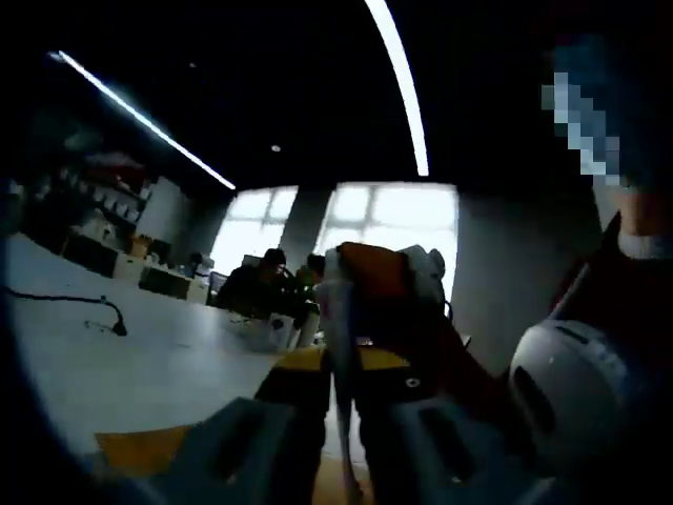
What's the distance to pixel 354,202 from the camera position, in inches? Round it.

123 inches.

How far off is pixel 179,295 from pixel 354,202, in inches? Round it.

118 inches.

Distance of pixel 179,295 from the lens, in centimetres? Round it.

257 centimetres.

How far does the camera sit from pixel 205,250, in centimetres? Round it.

407 centimetres.

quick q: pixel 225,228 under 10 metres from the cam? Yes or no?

Yes.

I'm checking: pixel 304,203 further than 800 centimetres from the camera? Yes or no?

No.

